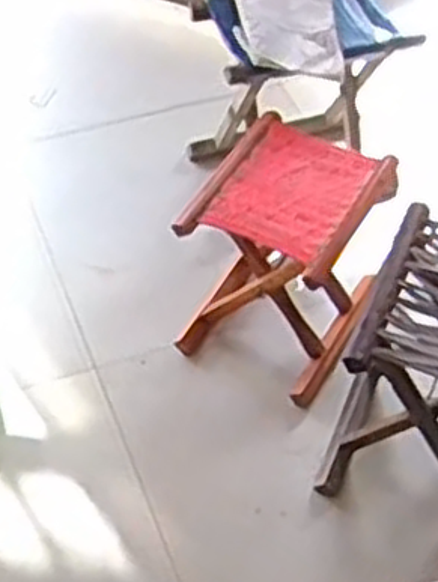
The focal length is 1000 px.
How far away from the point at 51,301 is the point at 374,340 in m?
0.70

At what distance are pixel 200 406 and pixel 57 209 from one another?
51.8 centimetres

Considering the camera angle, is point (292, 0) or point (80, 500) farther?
point (292, 0)

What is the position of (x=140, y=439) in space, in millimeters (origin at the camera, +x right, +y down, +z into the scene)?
(-130, 247, 1649)

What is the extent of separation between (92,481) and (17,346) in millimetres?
309

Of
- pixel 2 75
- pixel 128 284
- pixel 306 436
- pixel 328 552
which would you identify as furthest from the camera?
pixel 2 75

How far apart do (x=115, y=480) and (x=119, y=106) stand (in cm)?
106.3

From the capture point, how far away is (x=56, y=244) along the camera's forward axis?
1906 mm

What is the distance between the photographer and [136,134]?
2.17 m

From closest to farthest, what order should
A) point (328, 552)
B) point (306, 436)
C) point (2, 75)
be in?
point (328, 552), point (306, 436), point (2, 75)

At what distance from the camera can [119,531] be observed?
152.4cm

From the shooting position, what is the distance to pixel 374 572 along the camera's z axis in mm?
1472

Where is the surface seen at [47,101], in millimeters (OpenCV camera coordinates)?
(-408, -449, 2402)

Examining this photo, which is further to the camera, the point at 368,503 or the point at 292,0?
the point at 292,0

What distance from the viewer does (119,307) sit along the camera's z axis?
72.61 inches

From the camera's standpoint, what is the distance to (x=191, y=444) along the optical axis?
1.66 meters

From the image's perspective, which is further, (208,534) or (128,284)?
(128,284)

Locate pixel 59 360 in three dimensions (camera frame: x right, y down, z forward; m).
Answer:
(-0.281, 0.122, 1.754)

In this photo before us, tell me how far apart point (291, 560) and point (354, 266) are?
2.073 feet

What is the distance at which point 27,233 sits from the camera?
189.5cm

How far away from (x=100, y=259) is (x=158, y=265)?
4.45 inches

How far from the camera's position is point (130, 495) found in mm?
1567

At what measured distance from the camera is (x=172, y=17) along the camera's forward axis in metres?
2.51
